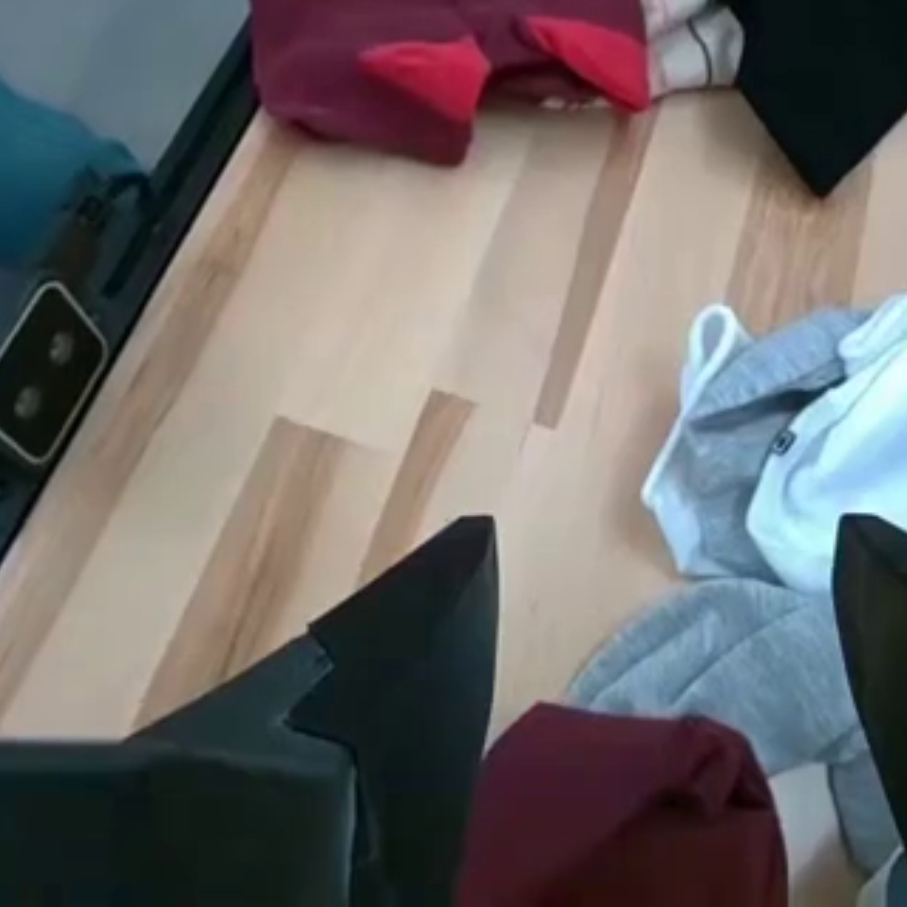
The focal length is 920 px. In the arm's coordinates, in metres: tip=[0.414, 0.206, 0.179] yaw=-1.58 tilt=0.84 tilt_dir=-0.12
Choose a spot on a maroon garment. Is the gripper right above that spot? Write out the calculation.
Maroon garment: pixel (619, 809)
Going straight down, the gripper lands at: (551, 720)
Offset right in the image ≈ 0.014 m
Offset up in the image ≈ -0.021 m
Image right, in the arm's axes = (cos(yaw), sin(yaw)) = (cos(-1.58), sin(-1.58)) = (-0.009, -1.000)
Image up, in the arm's axes = (-sin(yaw), cos(yaw)) = (1.000, -0.009)
Move = offset right * image right + offset up * image up = 0.014 * (-0.009, -1.000) + (-0.021) * (1.000, -0.009) = (-0.021, -0.014) m
New position = tip + move = (0.414, 0.206) + (-0.021, -0.014) = (0.393, 0.192) m
Length of the move = sqrt((-0.021)^2 + (-0.014)^2) = 0.025 m
Lined up (within 0.02 m)? 0.025 >= 0.02, so no
